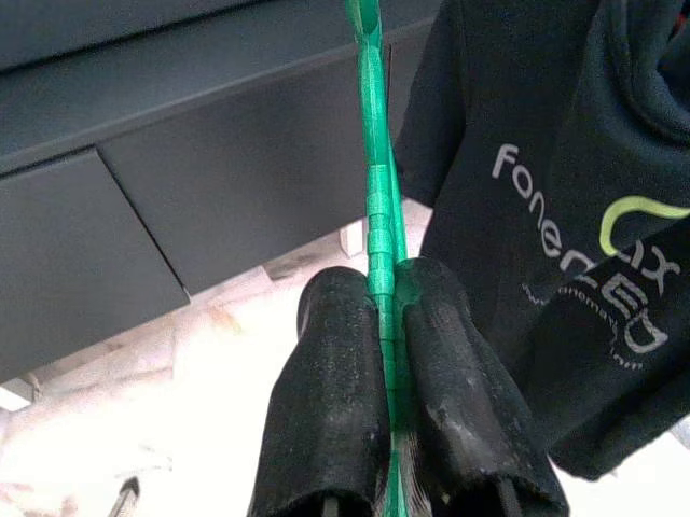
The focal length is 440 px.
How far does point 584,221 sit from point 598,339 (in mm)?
124

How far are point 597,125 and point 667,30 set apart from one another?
1.94 inches

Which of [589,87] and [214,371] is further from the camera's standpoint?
[214,371]

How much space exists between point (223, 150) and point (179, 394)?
0.562 metres

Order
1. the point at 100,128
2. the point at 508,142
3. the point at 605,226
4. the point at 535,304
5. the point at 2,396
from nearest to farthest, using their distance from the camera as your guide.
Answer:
the point at 605,226
the point at 508,142
the point at 535,304
the point at 100,128
the point at 2,396

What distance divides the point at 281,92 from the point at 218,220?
206 millimetres

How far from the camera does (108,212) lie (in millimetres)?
521

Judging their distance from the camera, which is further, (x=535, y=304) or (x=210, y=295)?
(x=210, y=295)

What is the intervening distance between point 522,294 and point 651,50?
235 millimetres

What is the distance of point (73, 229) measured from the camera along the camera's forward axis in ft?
1.682

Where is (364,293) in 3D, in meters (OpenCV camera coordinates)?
(0.003, 0.007, 0.083)

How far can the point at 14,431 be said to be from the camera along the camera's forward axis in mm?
845

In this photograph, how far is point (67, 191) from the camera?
0.474 m

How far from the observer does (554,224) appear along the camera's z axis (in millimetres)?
318

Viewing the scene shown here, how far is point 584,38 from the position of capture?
0.779 ft

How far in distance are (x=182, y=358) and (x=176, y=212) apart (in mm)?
455

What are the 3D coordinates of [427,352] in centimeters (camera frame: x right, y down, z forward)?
(1.2, 1.4, 6.5)

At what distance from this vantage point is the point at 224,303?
3.259ft

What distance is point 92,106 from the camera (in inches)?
19.32

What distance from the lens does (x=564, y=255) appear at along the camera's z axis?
0.323 metres

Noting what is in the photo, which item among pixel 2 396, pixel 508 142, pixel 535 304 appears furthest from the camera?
pixel 2 396

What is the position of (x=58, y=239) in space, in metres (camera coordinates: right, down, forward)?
(-0.341, -0.022, 0.511)

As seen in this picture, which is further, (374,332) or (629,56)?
(629,56)
